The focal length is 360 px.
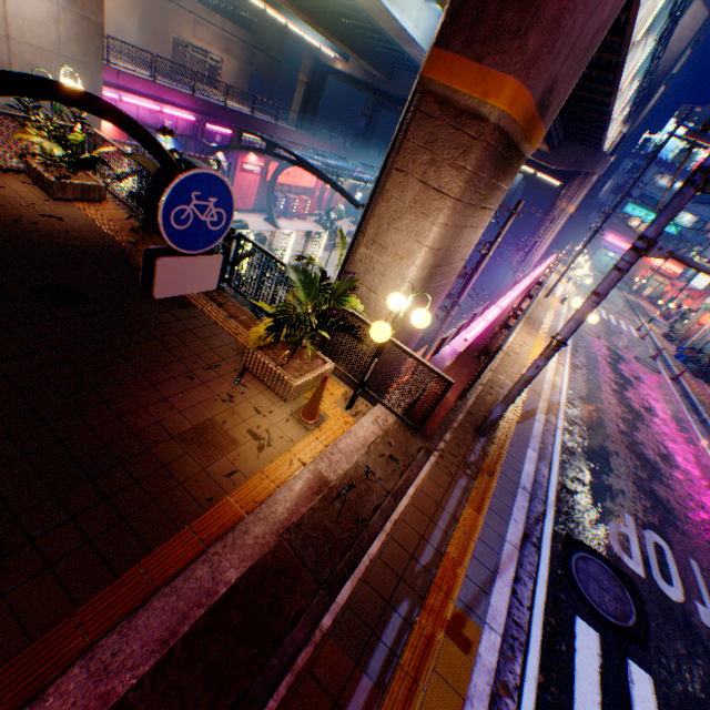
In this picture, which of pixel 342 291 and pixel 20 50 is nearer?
pixel 342 291

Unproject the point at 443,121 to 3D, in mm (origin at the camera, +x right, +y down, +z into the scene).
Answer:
(1274, -3374, 5129)

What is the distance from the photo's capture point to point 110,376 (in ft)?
15.1

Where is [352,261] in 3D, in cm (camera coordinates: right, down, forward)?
(-5, -173, 656)

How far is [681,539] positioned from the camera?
7430 mm

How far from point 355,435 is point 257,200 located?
3067 cm

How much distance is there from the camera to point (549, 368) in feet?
38.8

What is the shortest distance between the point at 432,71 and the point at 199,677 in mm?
7162

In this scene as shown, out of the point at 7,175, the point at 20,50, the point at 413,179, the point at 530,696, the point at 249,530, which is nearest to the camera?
the point at 249,530

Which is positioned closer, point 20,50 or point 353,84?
point 20,50

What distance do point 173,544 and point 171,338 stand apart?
3.24m

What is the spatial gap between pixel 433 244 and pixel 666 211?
122 inches

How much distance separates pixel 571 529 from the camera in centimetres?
634

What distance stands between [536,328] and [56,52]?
21539mm

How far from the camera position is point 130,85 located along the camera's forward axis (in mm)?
19156

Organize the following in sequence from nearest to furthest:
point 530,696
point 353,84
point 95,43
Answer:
point 530,696
point 95,43
point 353,84

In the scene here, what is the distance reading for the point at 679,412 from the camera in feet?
47.4

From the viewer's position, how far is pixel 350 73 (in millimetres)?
36125

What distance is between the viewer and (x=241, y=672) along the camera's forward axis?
293cm

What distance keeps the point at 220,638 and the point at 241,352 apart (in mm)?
3955

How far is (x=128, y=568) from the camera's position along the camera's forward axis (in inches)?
122

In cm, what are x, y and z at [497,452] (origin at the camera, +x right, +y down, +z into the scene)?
(279, 190, 694)

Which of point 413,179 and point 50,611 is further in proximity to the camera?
point 413,179
